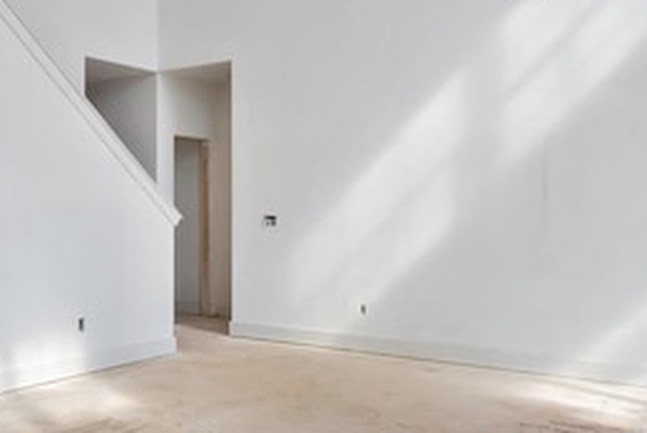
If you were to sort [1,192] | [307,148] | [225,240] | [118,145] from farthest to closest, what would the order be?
[225,240] > [307,148] > [118,145] > [1,192]

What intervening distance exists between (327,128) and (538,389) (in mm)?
2996

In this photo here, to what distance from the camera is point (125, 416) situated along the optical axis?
468cm

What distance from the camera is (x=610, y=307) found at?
635 cm

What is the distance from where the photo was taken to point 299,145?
759 centimetres

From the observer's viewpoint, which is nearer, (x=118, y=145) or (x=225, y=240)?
(x=118, y=145)

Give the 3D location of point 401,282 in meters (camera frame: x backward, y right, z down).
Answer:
(-7.11, 0.66, 0.59)

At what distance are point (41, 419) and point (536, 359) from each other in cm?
403

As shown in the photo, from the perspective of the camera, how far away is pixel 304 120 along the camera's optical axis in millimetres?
7557

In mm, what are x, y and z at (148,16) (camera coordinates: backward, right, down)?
(-8329, -2026, -2302)

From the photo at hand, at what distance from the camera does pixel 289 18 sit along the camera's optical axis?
7609mm

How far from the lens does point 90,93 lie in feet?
29.6

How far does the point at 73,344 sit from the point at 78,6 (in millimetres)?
3781

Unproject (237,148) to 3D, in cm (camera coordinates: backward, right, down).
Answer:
(-794, -95, -73)

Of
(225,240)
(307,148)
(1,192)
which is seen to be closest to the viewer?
(1,192)

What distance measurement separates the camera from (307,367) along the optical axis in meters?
6.54

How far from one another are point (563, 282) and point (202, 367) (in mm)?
3002

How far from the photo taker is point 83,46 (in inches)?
299

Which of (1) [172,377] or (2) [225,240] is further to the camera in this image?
(2) [225,240]

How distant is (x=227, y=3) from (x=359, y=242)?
2.95 meters

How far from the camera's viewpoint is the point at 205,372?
6149mm

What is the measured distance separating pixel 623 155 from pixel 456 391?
7.29 feet

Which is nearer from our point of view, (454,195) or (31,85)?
(31,85)
